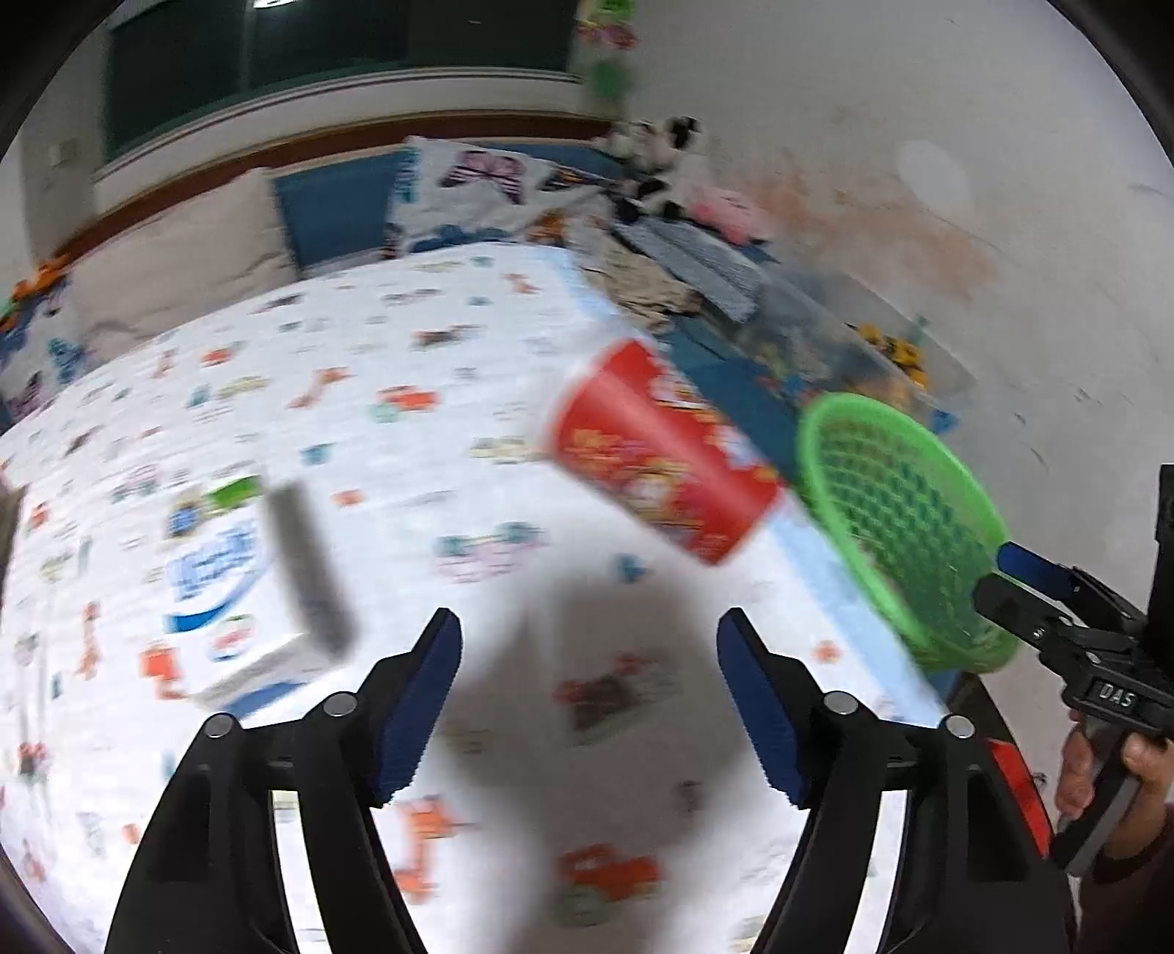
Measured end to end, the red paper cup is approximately 4in.
